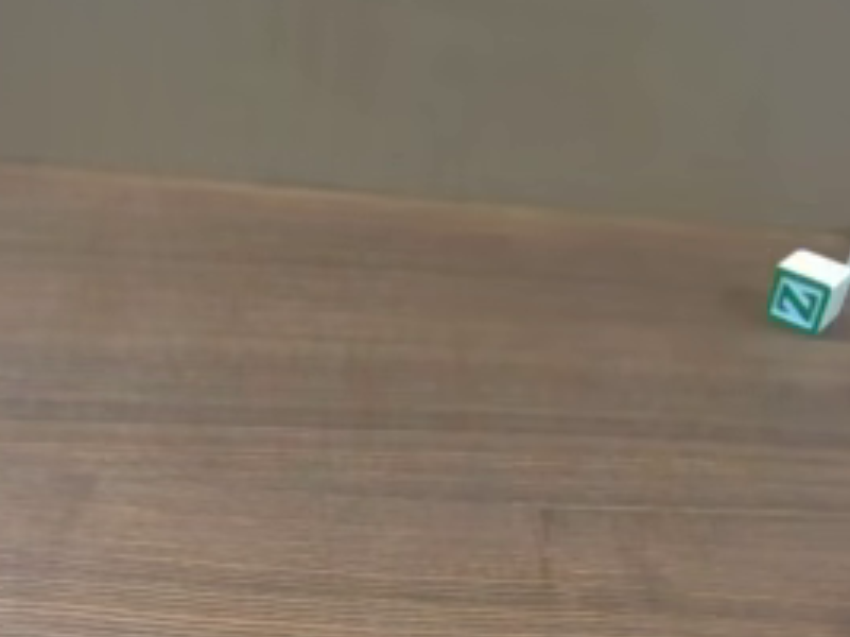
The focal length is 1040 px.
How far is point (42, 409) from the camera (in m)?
0.403
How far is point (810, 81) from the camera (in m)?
0.596
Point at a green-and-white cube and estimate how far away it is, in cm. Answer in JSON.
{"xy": [810, 281], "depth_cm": 51.2}
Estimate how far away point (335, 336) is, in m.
0.473
